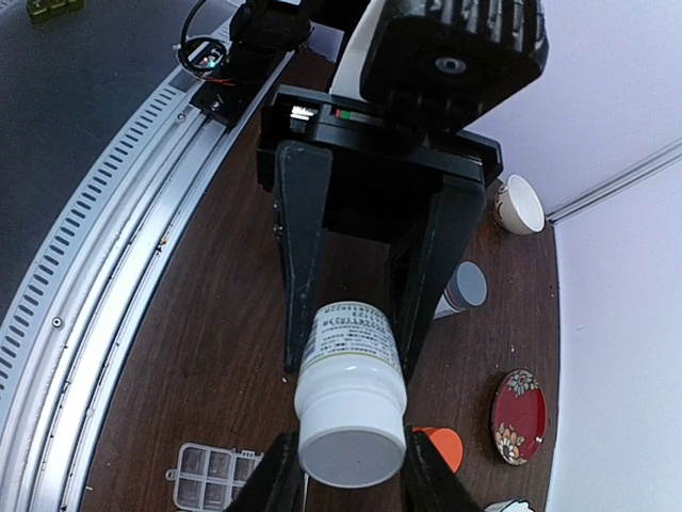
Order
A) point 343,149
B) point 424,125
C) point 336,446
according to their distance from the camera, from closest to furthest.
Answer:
point 336,446
point 424,125
point 343,149

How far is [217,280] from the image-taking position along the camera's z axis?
357mm

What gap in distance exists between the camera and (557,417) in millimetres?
571

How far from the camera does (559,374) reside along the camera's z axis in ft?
2.082

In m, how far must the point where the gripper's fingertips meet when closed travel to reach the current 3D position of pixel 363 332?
0.035

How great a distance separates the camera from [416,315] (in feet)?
0.392

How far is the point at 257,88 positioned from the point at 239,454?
45.7 cm

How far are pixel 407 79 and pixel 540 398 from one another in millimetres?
625

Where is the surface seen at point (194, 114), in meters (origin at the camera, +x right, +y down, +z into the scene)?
(-0.189, -0.173, 0.402)

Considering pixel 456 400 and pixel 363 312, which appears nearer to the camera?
pixel 363 312

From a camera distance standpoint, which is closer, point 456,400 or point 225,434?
point 225,434

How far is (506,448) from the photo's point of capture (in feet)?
1.521

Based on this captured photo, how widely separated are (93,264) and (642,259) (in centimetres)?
89.6

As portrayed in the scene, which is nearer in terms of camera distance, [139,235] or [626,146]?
[139,235]

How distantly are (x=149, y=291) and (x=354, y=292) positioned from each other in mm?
234

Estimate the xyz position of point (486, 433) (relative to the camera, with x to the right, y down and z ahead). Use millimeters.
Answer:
(209, 268, 465)

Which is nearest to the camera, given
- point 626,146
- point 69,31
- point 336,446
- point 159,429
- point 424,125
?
point 336,446

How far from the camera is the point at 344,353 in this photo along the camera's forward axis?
99 mm

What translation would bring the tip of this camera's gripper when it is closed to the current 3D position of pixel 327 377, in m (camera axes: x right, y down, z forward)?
(-0.007, -0.021, 0.001)

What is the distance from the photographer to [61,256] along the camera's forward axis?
0.275 m

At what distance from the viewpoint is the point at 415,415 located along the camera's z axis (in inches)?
16.42

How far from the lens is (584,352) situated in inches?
24.01

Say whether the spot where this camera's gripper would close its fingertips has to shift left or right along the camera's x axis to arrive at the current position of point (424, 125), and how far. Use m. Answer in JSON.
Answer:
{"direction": "right", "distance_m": 0.022}

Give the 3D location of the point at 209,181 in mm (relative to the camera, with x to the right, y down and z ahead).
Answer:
(-156, -81, 387)

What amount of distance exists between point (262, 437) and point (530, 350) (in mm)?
490

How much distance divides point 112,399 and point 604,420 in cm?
75.2

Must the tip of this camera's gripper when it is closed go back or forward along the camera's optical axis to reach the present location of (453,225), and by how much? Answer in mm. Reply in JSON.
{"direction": "forward", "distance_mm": 32}
